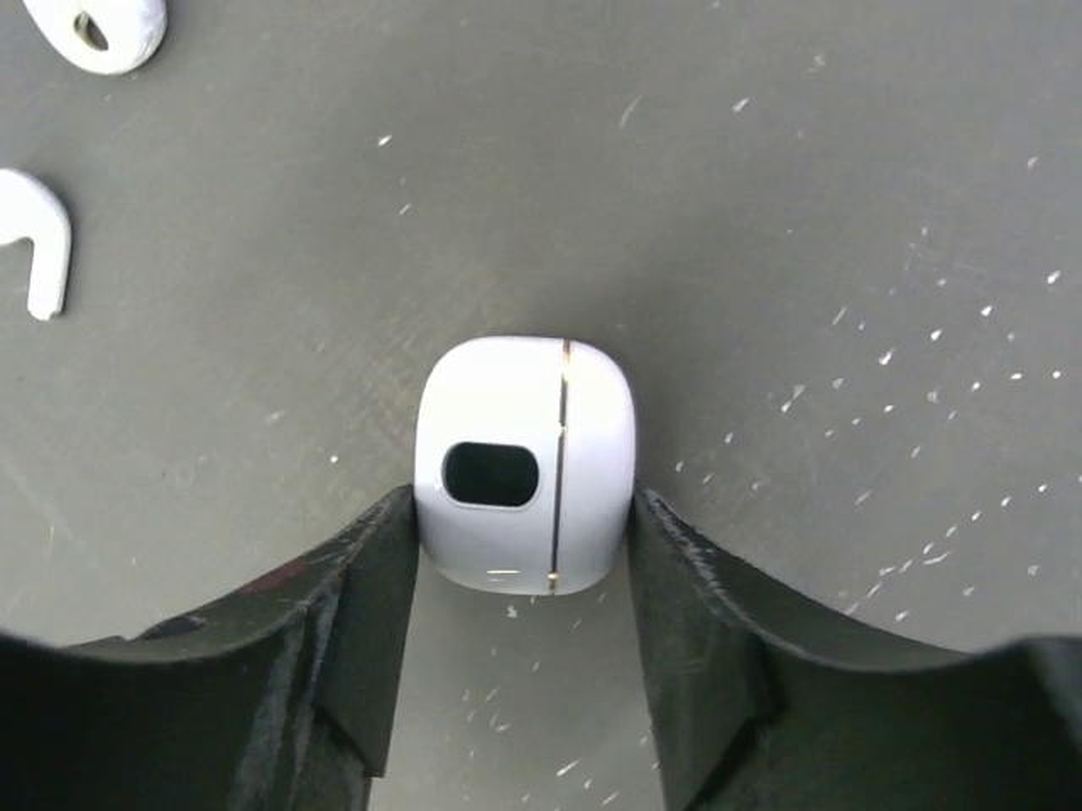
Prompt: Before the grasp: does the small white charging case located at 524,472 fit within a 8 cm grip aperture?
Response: Yep.

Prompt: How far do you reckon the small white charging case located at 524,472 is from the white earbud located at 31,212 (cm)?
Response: The distance is about 12.6 cm.

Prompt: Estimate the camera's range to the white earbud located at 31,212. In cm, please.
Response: Roughly 14.7 cm.

